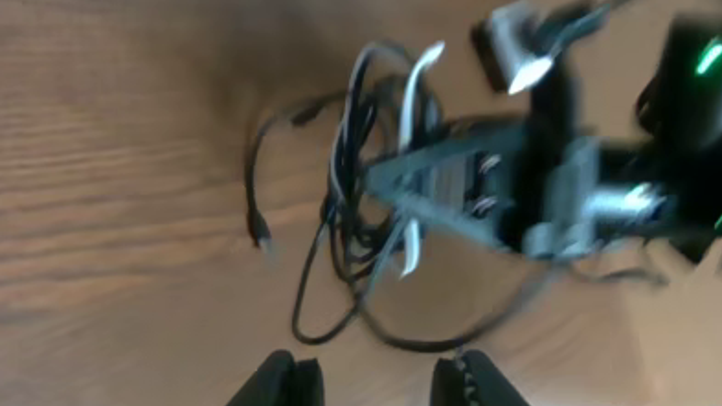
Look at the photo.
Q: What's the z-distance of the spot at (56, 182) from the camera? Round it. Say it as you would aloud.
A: Thirty-eight centimetres
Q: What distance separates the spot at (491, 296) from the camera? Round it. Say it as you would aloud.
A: Seventy centimetres
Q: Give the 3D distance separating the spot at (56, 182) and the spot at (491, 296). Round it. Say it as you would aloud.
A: Forty-nine centimetres
